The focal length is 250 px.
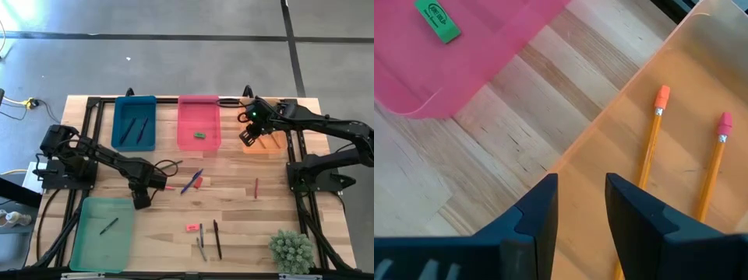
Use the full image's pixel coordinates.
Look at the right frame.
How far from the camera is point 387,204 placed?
231 mm

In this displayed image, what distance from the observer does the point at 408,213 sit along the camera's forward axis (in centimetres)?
23.1

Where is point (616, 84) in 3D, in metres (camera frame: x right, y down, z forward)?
(0.057, -0.056, 0.256)

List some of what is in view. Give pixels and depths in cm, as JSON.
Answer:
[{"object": "orange bin", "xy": [743, 85], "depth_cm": 25.1}, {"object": "green eraser", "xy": [438, 18], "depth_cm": 24.4}]

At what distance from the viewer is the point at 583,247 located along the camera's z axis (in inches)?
9.33

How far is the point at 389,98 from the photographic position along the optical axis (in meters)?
0.20

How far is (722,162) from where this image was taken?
9.94 inches

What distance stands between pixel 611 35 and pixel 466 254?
0.874ft

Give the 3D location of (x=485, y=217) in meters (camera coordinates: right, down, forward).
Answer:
(-0.071, 0.072, 0.235)

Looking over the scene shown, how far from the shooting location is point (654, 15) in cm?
26.6

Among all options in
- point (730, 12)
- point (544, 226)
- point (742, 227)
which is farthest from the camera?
point (742, 227)

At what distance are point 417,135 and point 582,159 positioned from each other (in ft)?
0.52

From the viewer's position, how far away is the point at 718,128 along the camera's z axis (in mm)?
252

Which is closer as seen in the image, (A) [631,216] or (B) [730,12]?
(A) [631,216]

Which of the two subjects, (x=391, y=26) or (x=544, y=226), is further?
(x=391, y=26)

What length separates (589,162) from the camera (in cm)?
24.6

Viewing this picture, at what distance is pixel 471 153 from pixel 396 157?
0.231ft

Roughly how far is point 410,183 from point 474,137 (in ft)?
0.23
